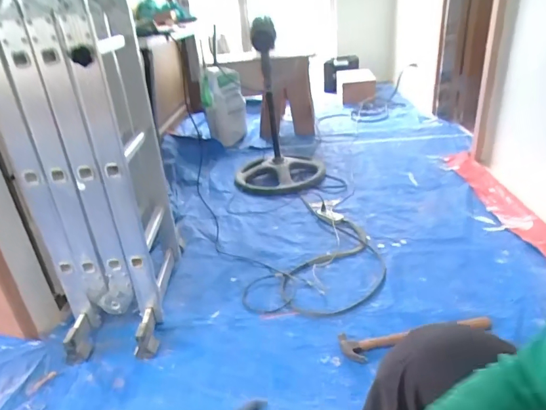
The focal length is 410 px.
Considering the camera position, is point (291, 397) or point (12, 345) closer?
point (291, 397)

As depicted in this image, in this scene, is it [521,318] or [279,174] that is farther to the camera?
[279,174]

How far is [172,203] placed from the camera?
187.3 centimetres

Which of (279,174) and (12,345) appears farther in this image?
(279,174)

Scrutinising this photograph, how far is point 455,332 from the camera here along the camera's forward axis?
1.564ft

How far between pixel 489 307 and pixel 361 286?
384 millimetres

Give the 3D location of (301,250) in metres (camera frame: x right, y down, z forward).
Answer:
(0.112, 0.176, 1.604)

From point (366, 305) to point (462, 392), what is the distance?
962 millimetres

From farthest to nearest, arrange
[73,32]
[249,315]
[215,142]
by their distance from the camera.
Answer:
[215,142] → [249,315] → [73,32]

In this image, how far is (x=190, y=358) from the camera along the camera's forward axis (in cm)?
112.9

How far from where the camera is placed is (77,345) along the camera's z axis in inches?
45.42

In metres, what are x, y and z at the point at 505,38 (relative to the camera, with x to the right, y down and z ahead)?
(1.163, -0.832, 2.051)

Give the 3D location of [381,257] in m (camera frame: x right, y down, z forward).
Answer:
(0.397, 0.193, 1.500)

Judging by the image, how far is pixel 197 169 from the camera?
7.436 ft

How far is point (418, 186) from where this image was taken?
2022 mm

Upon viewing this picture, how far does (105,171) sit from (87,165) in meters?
0.044

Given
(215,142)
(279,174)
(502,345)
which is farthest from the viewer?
(215,142)

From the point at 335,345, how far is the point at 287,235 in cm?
62.6

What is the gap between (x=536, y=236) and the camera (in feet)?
5.095

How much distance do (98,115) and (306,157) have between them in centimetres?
156.1

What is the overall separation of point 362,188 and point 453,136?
0.950 m

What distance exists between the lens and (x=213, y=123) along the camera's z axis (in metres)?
2.691

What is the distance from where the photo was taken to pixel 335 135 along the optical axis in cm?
278.1
